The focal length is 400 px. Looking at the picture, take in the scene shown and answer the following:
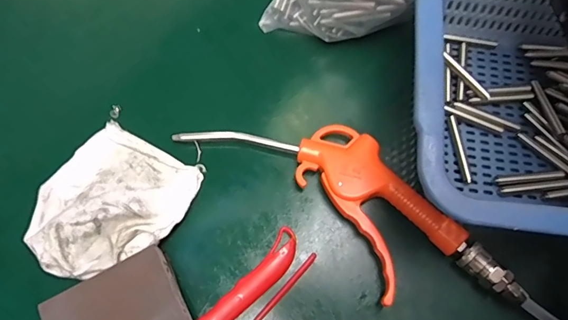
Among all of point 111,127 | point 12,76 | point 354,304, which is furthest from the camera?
point 12,76

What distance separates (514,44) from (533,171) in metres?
0.121

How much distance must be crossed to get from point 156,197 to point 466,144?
0.254m

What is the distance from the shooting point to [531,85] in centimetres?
34.5

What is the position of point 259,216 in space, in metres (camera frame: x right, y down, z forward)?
(-0.019, 0.044, 0.312)

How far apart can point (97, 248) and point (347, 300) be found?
0.183 metres

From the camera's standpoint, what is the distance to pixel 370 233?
0.291 meters

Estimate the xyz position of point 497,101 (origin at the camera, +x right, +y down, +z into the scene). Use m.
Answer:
(0.189, -0.052, 0.345)

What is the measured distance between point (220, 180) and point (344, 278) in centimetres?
12.3

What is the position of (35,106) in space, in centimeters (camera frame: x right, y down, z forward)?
(-54.0, -11.6, 89.7)

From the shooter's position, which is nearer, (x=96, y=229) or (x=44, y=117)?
(x=96, y=229)

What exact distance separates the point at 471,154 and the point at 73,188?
320mm

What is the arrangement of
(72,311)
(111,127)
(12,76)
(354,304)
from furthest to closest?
(12,76), (111,127), (354,304), (72,311)

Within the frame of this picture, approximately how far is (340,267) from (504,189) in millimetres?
147

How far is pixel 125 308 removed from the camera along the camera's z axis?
0.262 meters

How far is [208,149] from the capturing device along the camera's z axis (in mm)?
329

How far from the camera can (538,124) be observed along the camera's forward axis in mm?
332

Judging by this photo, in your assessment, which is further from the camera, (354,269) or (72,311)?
(354,269)

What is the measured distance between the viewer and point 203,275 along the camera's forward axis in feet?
0.977

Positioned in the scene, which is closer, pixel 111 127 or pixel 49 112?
pixel 111 127

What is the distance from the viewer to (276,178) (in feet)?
1.057

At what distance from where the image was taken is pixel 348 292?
29.3cm

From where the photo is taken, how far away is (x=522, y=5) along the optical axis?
332mm
